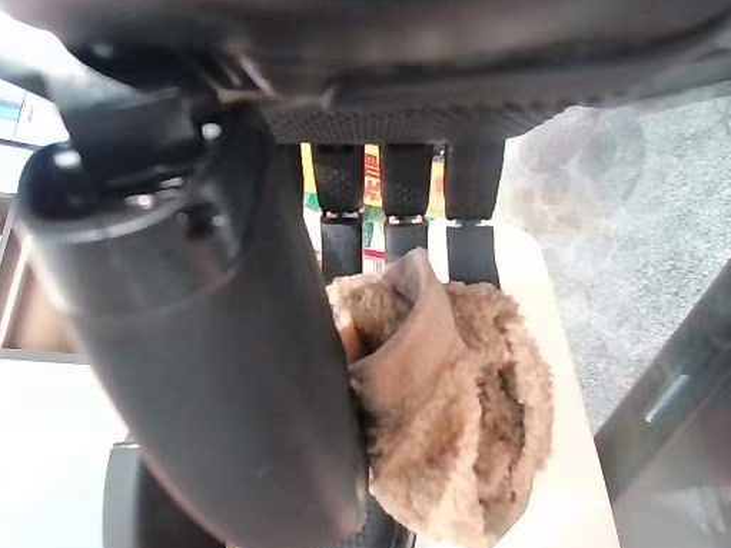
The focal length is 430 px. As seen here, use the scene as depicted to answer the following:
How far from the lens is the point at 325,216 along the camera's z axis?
0.141m

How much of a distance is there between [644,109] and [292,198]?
0.811 m

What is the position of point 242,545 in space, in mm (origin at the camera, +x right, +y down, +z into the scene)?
(-24, 54, 87)

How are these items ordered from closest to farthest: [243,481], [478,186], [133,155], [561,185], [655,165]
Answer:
1. [133,155]
2. [243,481]
3. [478,186]
4. [655,165]
5. [561,185]

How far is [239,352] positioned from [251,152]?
2.9 cm

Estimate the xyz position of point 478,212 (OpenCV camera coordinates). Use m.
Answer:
(0.034, -0.019, 0.131)

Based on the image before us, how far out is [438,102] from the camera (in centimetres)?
6.4

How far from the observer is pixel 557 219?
2.697ft

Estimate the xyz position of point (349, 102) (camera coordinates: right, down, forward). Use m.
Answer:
(-0.002, -0.025, 0.063)

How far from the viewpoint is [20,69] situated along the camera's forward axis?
0.162ft

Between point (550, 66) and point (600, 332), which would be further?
point (600, 332)

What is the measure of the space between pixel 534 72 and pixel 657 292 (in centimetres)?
67.9

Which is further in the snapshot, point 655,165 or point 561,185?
point 561,185

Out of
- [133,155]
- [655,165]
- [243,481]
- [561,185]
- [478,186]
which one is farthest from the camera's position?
[561,185]

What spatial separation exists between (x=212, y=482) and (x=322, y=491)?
2.2 cm

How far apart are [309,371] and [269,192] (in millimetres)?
31

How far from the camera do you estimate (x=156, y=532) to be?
0.157 meters

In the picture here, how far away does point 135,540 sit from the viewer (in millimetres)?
153

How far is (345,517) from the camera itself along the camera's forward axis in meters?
0.091

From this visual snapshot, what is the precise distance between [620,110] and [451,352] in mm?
820

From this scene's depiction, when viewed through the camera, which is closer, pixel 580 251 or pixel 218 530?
pixel 218 530

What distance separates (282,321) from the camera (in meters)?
0.067

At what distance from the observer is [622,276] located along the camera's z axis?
2.179 feet
